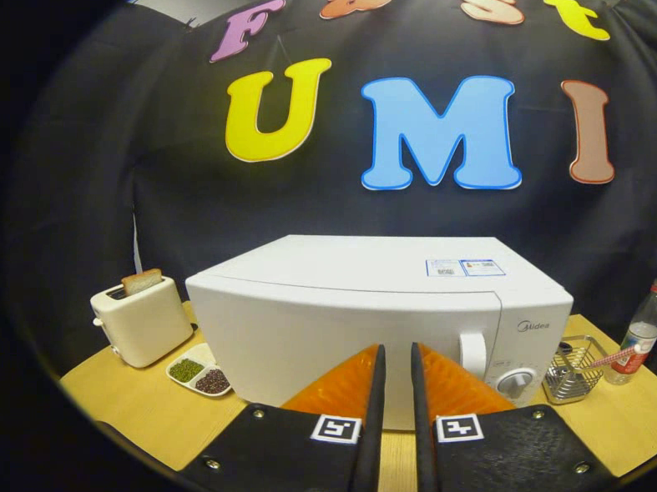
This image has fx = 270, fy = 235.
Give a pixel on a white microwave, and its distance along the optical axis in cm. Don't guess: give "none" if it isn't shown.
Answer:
(x=330, y=318), 22.3 centimetres
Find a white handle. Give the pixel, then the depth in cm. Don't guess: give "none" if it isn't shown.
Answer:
(x=474, y=353), 17.4 centimetres
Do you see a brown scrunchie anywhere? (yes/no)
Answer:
No.
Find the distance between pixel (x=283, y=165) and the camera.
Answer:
Roughly 63.7 centimetres.
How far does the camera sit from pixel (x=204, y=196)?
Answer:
Roughly 72.9 centimetres.
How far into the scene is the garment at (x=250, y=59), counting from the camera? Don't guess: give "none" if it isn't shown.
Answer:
none
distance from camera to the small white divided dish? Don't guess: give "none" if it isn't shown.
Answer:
Roughly 43.9 centimetres.
